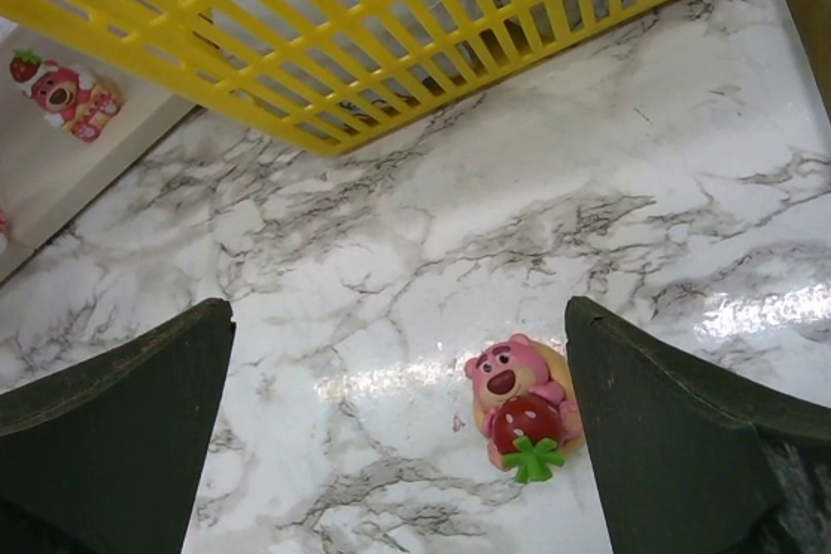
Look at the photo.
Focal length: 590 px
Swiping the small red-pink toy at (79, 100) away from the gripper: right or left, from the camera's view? left
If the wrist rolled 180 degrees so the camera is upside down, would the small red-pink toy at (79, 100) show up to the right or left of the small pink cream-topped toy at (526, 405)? right
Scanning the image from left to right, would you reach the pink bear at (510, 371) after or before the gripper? after
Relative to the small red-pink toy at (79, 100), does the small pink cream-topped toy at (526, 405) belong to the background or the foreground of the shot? the foreground
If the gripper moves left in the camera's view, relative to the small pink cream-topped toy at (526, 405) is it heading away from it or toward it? away from it
